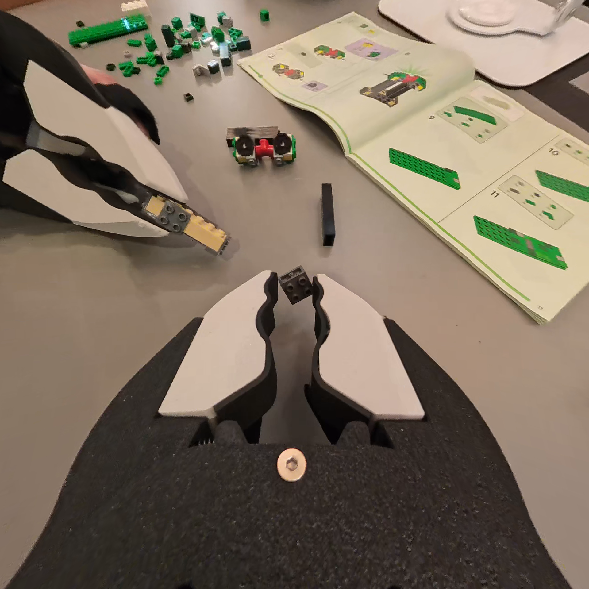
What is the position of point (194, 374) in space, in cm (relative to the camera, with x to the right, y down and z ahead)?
(-2.9, 2.3, 7.2)

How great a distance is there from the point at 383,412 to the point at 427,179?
217mm

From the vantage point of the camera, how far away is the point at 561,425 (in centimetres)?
14.4

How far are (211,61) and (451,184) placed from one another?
287mm

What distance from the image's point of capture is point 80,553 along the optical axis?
1.53 inches

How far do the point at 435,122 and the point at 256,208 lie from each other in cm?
19.3

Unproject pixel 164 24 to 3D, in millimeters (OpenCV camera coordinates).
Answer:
(-155, -320, 293)

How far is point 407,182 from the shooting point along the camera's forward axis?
21.1 cm

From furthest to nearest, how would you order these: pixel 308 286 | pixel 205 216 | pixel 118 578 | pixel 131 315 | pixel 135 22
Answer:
pixel 135 22
pixel 205 216
pixel 131 315
pixel 308 286
pixel 118 578

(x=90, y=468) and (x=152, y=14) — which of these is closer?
(x=90, y=468)

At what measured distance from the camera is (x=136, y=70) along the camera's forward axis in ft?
0.923

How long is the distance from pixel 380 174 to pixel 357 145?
39mm

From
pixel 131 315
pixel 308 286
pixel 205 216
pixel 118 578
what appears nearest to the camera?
pixel 118 578

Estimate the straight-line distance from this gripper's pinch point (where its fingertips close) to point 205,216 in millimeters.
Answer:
113

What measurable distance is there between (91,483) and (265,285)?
0.081 metres

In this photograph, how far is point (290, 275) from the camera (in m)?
0.141

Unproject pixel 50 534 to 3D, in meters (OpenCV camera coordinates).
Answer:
(-0.043, 0.042, 0.043)

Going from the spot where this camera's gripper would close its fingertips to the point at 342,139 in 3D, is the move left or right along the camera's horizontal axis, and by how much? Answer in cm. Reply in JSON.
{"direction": "right", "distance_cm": 4.3}

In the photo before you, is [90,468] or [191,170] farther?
[191,170]

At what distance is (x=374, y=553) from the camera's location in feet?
0.128

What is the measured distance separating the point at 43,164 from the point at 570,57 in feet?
1.611

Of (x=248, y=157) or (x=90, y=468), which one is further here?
(x=248, y=157)

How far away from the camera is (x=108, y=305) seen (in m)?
0.180

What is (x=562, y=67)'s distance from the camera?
265 mm

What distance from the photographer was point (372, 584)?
0.119 ft

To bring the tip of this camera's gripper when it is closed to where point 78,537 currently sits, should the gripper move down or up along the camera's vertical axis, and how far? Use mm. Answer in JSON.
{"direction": "down", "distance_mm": 49}

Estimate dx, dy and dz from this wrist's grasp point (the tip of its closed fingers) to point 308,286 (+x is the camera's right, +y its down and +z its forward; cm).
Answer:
(0.8, 0.5, -0.3)
